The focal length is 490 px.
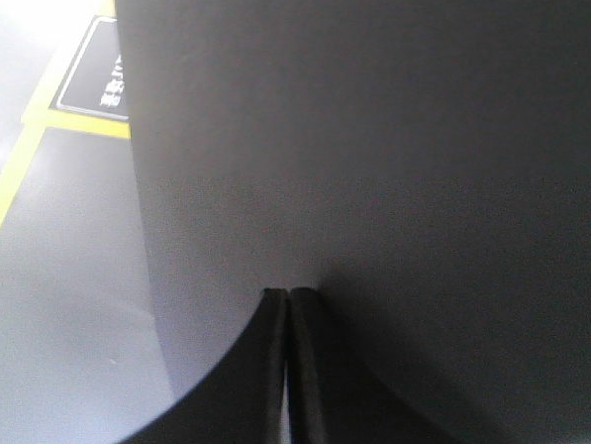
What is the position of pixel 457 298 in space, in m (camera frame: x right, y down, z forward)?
(0.038, 0.018, 0.118)

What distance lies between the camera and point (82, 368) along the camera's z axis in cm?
104.4

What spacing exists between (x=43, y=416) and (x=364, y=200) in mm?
1084

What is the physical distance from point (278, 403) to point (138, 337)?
1092mm

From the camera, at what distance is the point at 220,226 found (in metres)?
0.332

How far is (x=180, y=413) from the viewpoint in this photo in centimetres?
6.8

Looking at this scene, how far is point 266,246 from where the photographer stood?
238 millimetres

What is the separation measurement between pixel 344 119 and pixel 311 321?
6.3 cm

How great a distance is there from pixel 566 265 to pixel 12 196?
1.172 m

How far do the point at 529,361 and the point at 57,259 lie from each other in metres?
1.201

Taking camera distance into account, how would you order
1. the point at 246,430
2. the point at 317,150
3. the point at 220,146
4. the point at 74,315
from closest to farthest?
1. the point at 246,430
2. the point at 317,150
3. the point at 220,146
4. the point at 74,315

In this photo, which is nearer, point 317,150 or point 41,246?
point 317,150

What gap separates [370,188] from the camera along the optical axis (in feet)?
0.440

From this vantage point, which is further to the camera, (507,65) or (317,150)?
(317,150)

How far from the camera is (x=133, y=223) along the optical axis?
1.187m

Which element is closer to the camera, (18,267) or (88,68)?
(18,267)

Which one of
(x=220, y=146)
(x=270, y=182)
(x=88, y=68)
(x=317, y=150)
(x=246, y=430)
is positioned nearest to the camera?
(x=246, y=430)

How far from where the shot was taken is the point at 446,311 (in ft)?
0.403

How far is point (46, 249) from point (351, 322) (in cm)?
116.1

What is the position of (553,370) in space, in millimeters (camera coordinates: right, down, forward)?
(53, 30, 103)

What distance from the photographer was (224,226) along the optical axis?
0.320 metres

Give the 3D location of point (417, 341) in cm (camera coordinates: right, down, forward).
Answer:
(3.3, 3.3, 13.7)

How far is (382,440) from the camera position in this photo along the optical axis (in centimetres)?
6.2
